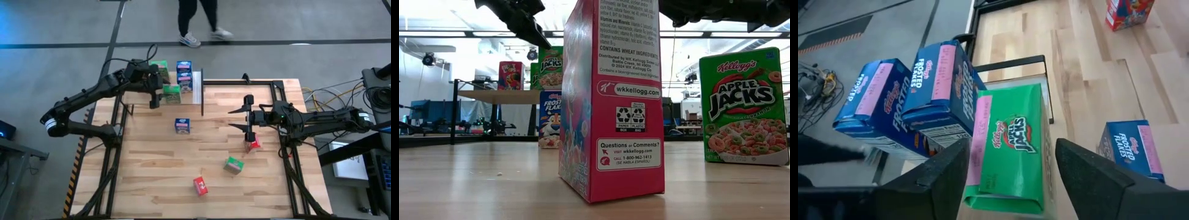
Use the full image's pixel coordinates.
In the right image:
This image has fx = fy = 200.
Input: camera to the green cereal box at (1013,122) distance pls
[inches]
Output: About 4.1 in
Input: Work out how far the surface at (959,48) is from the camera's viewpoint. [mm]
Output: About 170 mm
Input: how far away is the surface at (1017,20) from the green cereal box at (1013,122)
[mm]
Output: About 549 mm
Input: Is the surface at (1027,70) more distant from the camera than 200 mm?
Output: Yep
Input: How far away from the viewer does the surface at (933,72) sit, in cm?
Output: About 15.0 cm
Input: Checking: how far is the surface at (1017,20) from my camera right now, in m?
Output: About 0.578 m
